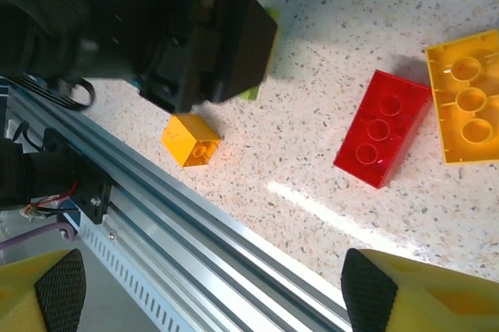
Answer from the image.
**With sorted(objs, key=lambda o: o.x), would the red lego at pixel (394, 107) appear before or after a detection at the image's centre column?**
After

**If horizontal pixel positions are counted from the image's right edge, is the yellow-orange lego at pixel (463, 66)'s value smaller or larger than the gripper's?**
Smaller

